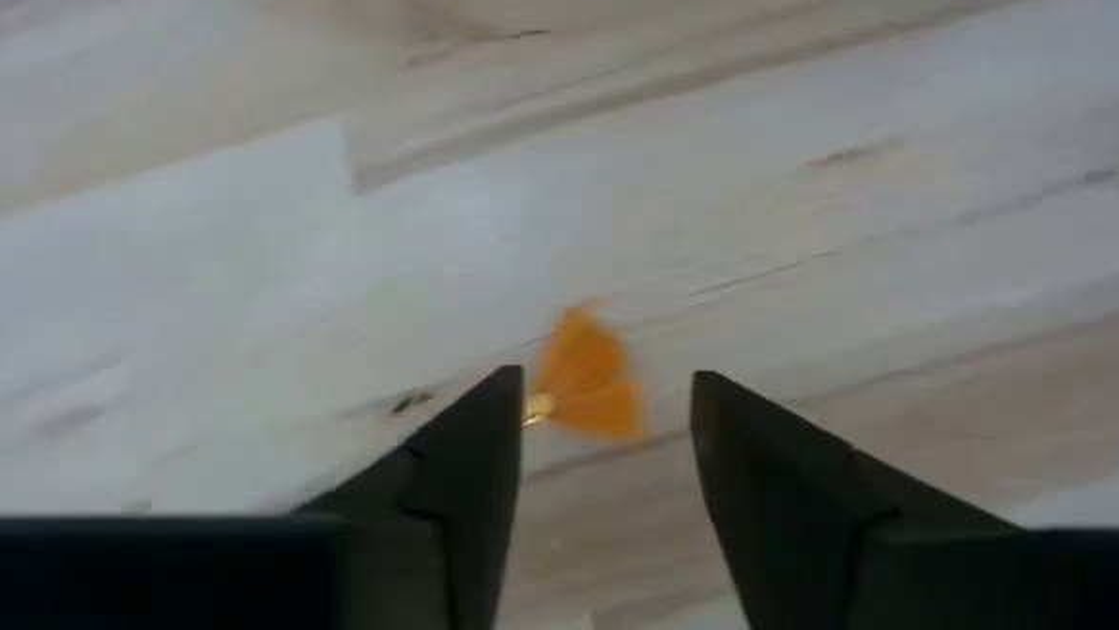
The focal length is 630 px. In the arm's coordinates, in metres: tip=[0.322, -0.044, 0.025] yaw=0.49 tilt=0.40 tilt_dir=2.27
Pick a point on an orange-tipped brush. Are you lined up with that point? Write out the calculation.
Orange-tipped brush: pixel (586, 392)
Going straight down, the gripper lands at: (611, 371)
Error right in the picture ≈ -0.005 m
Error up in the picture ≈ -0.005 m
Picture right, in the arm's axes = (cos(yaw), sin(yaw)) = (cos(0.49), sin(0.49)) = (0.882, 0.471)
Picture up, in the arm's axes = (-sin(yaw), cos(yaw)) = (-0.471, 0.882)
Move = error right * picture right + error up * picture up = -0.005 * (0.882, 0.471) + (-0.005) * (-0.471, 0.882) = (-0.002, -0.007) m
New position = tip + move = (0.322, -0.044) + (-0.002, -0.007) = (0.320, -0.051) m
Distance to move = sqrt((-0.002)^2 + (-0.007)^2) = 0.007 m
Lined up (within 0.02 m)? 0.007 < 0.02, so yes
